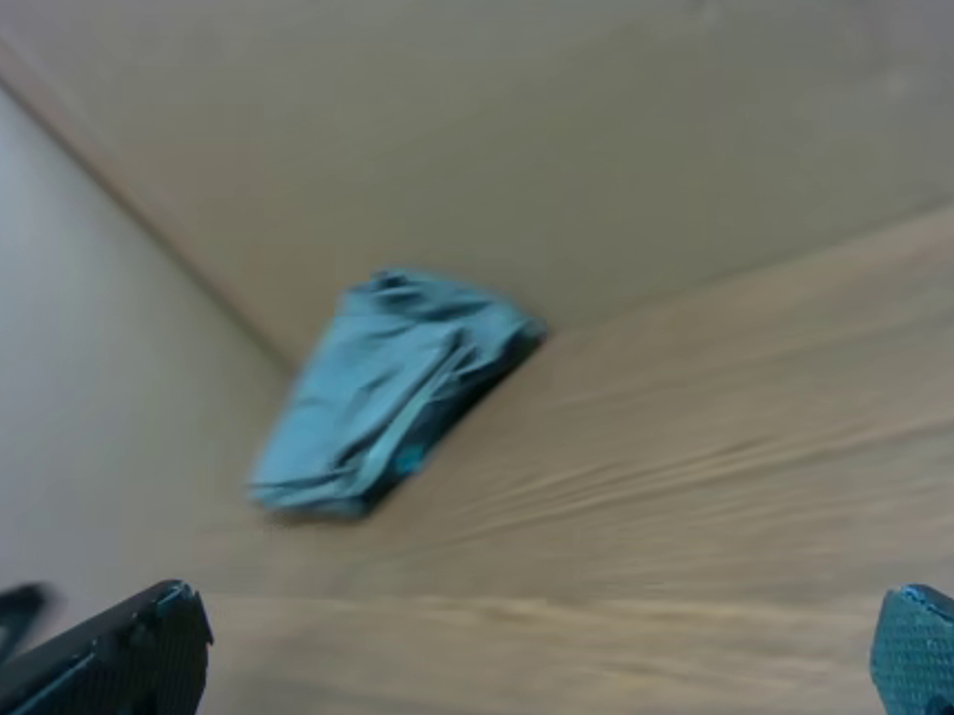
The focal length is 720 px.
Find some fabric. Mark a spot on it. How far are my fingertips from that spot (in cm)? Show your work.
Where the fingertips would meet: at (538, 621), depth ≈ 9.5 cm
Fabric: at (426, 339), depth ≈ 79.1 cm
Ahead = object depth − fingertip depth = 79.1 − 9.5 = 69.6 cm
Right of the fingertips ≈ -12.5 cm
Down from the fingertips ≈ -5.5 cm
Distance = √(ahead² + right² + down²) = √(69.6² + (-12.5)² + (-5.5)²) = 70.9 cm
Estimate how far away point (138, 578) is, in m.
0.957
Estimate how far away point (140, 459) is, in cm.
98.9
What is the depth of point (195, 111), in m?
0.838
